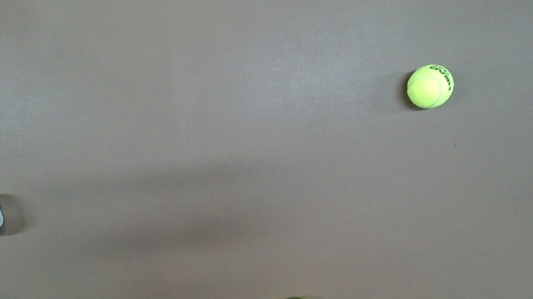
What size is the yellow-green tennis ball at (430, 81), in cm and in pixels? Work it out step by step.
Physical span ≈ 6.6 cm
Edge pixels: (430, 64), (430, 107)
Span in pixels = 107 − 64 = 43 px
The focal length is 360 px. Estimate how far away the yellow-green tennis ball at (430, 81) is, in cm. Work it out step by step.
Depth = focal length × physical span ÷ span in pixels = 360 × 6.6 ÷ 43 = 55.3 cm
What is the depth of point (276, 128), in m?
0.61
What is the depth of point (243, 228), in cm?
64.9
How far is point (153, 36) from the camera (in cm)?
58.2
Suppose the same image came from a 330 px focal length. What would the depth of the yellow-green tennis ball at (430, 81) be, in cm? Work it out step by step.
Depth = focal length × physical span ÷ span in pixels = 330 × 6.6 ÷ 43 = 50.7 cm
